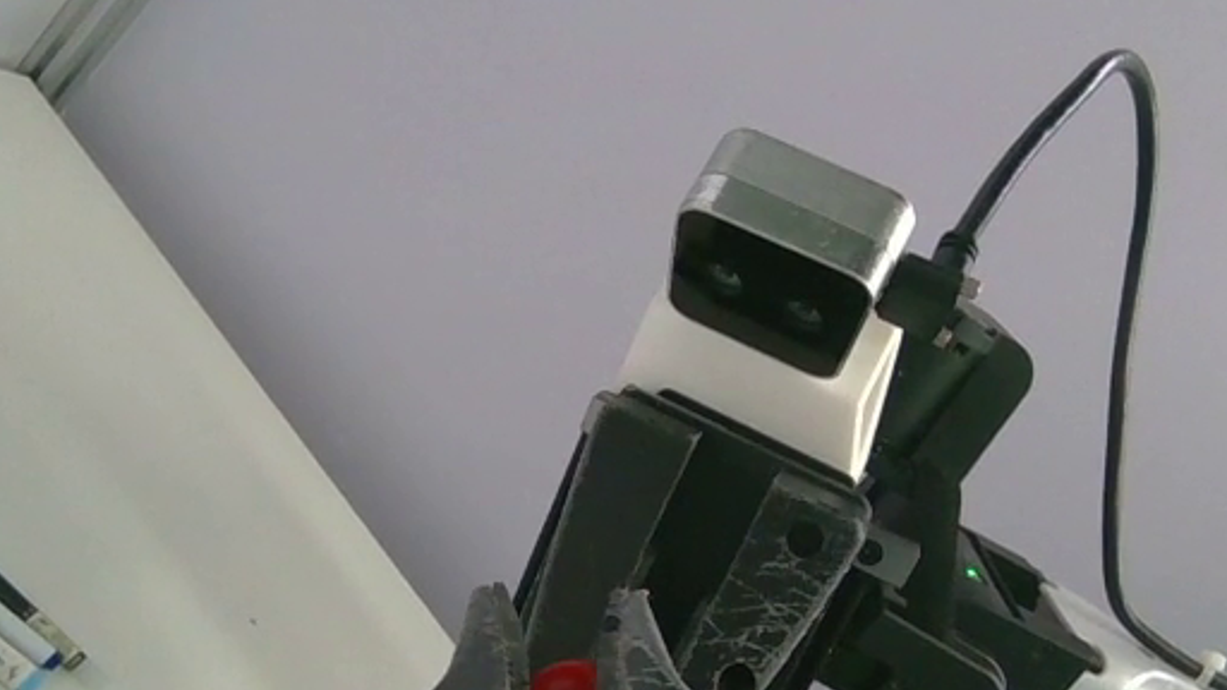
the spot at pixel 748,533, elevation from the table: 12.5 inches.
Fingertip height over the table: 12.1 inches.
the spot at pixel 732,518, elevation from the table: 12.4 inches.
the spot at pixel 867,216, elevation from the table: 14.8 inches.
